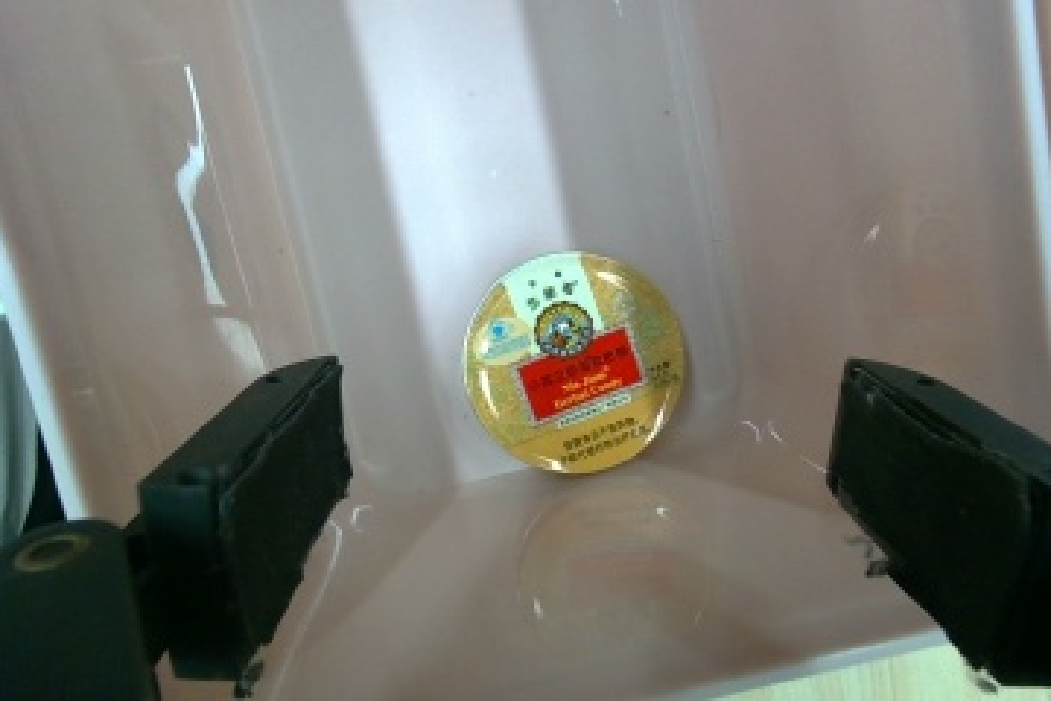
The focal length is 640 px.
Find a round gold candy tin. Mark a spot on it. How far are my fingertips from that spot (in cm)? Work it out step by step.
Where the fingertips would meet: at (579, 398), depth ≈ 11.2 cm
Round gold candy tin: at (576, 354), depth ≈ 19.7 cm
Forward = object depth - fingertip depth = 19.7 - 11.2 = 8.5 cm
Right of the fingertips ≈ 0.6 cm
Down from the fingertips ≈ -0.7 cm
Total distance = √(forward² + right² + down²) = √(8.5² + 0.6² + (-0.7)²) = 8.5 cm
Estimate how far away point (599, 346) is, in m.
0.20
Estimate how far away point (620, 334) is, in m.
0.20
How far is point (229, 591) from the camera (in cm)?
6.2
